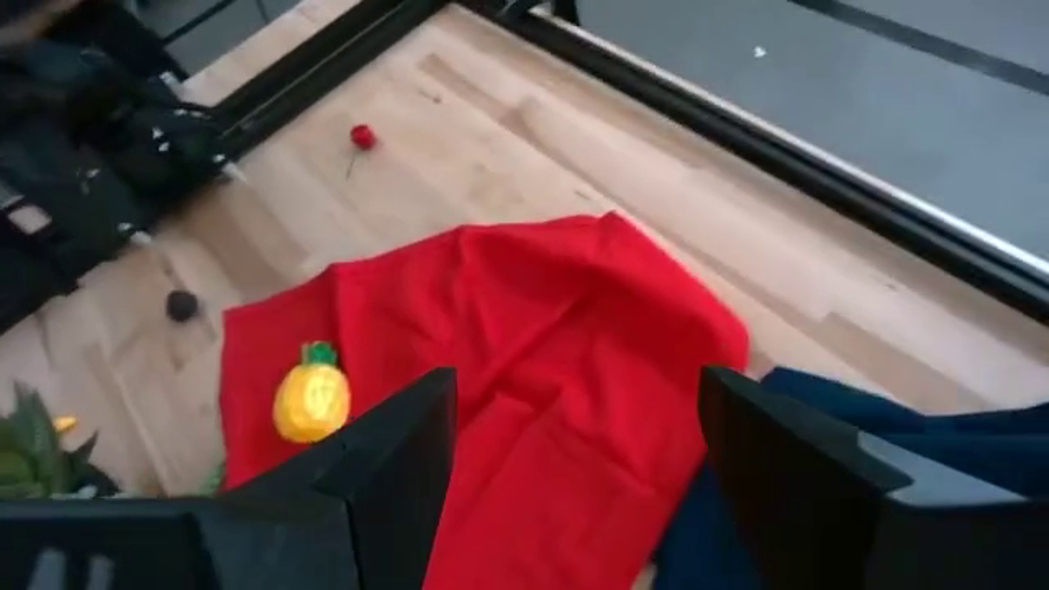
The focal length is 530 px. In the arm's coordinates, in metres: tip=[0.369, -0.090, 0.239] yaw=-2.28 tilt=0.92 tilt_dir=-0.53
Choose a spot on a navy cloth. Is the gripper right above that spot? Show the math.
Navy cloth: at (992, 443)
Spot straight below the gripper: (645, 532)
Error right in the image: about 0.183 m
Error up in the image: about 0.034 m
Image right, in the arm's axes = (cos(yaw), sin(yaw)) = (cos(-2.28), sin(-2.28)) = (-0.651, -0.759)
Image up, in the arm's axes = (-sin(yaw), cos(yaw)) = (0.759, -0.651)
Move = error right * image right + error up * image up = 0.183 * (-0.651, -0.759) + 0.034 * (0.759, -0.651) = (-0.093, -0.161) m
New position = tip + move = (0.369, -0.090) + (-0.093, -0.161) = (0.276, -0.251) m
Distance to move = sqrt((-0.093)^2 + (-0.161)^2) = 0.186 m
Lined up (within 0.02 m)? 0.186 >= 0.02, so no
